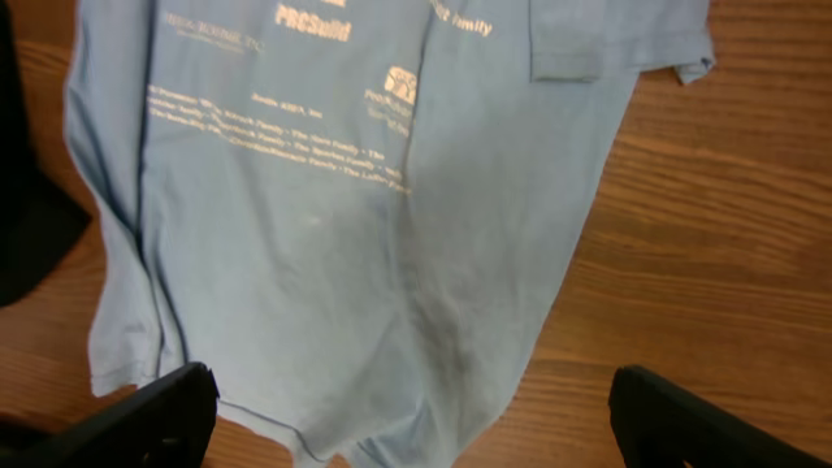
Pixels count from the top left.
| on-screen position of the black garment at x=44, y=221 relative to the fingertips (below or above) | above |
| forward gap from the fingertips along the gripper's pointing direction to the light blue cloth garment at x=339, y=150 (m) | 0.24 |
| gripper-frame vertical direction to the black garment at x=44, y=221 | down |
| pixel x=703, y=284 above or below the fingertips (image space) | above |
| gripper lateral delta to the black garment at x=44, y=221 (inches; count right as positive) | -12 |
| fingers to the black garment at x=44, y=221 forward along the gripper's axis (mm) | 256 |
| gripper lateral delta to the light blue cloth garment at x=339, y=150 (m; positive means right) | -0.06 |
